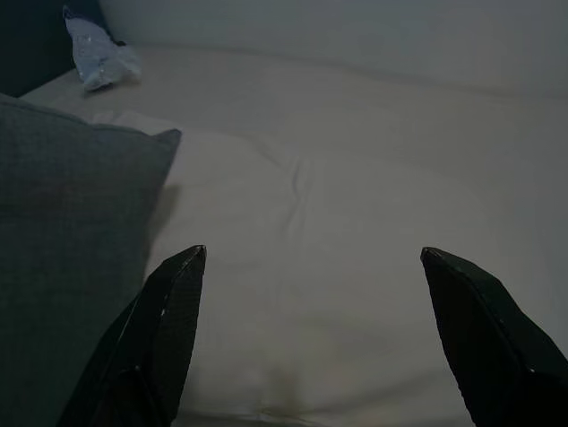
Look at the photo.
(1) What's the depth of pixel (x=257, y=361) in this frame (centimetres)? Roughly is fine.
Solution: Depth: 31 cm.
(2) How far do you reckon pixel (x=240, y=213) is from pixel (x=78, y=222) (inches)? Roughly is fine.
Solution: Roughly 7 in in a straight line.
